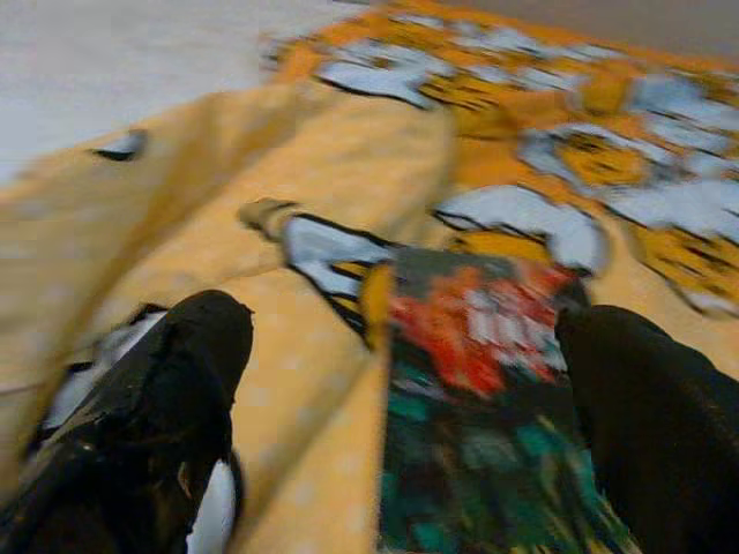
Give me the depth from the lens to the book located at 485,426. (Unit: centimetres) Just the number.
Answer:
25.1
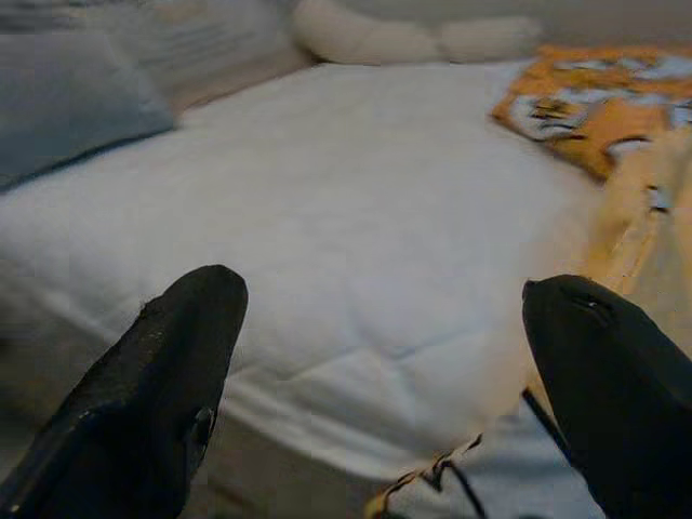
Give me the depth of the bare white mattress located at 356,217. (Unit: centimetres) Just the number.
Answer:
55.0
